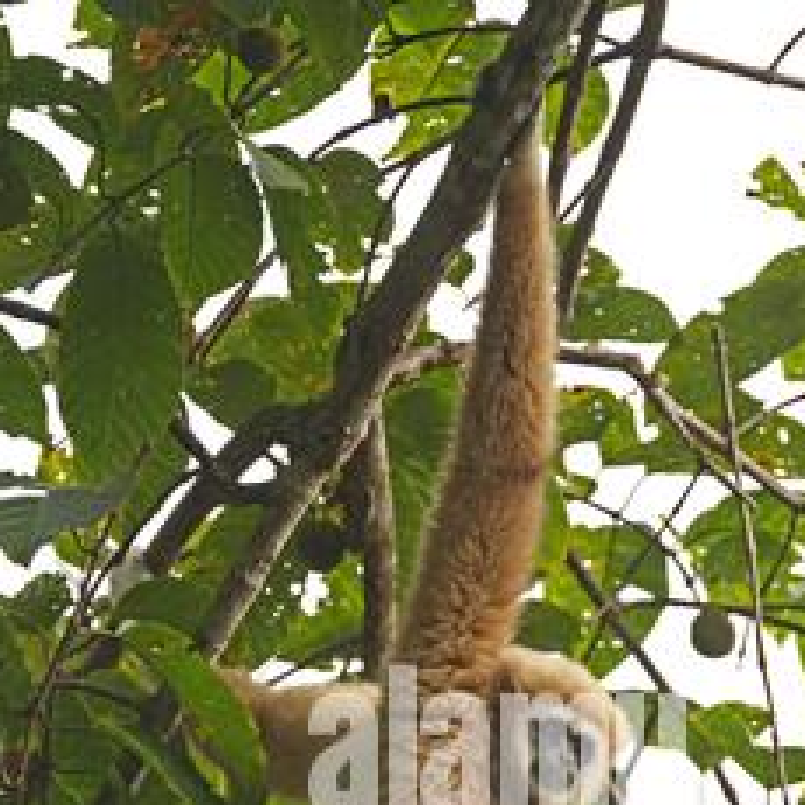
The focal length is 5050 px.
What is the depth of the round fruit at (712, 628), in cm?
891.4
